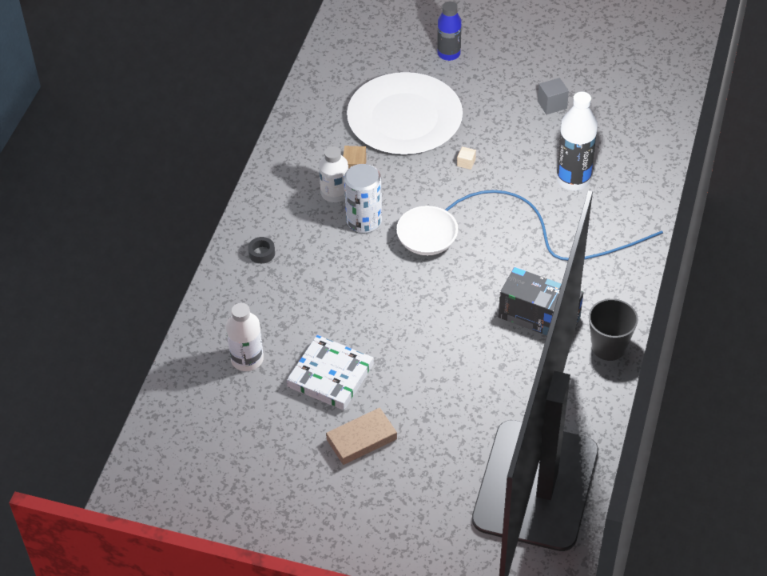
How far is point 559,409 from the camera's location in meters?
2.388

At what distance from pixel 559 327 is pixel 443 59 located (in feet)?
3.403

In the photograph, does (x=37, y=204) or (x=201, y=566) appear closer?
(x=201, y=566)

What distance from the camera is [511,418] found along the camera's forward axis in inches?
106.21

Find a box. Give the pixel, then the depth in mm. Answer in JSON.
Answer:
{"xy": [530, 300], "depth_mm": 2762}

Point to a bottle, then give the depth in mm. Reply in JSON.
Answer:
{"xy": [332, 174], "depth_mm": 2954}

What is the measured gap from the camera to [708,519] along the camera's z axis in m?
3.638

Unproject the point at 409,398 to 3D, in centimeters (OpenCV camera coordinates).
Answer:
(4.4, 18.6, 272.7)

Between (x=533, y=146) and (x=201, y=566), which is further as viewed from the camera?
(x=533, y=146)

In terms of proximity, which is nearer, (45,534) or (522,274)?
(45,534)

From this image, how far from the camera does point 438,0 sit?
132.55 inches

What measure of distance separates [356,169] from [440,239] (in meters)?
0.203

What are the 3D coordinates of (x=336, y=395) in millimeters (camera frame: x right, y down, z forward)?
(-79, 181, 2705)

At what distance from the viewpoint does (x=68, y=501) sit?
3.697 m

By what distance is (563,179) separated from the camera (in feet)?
9.878

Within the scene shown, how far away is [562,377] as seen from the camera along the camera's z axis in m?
2.404

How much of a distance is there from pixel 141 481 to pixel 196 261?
1565mm

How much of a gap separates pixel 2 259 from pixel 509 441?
194.5 centimetres

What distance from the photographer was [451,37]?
10.504 ft
